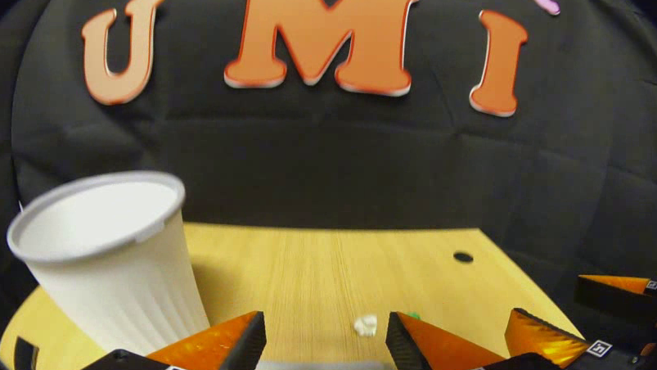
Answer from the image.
Distance of the white scrap seen at (366, 325) relative to the wooden table seen at (300, 266) in cm? 18.3 cm
Distance of point (449, 102) relative to point (200, 37) in cm? 50.6 cm
Distance of point (482, 338) relative to point (487, 53) in cm? 61.5 cm
Distance of point (438, 355) relative to point (417, 324) in cm? 3.2 cm
Please report the distance between the lens and point (482, 338). (Unit: cm) 27.3 cm
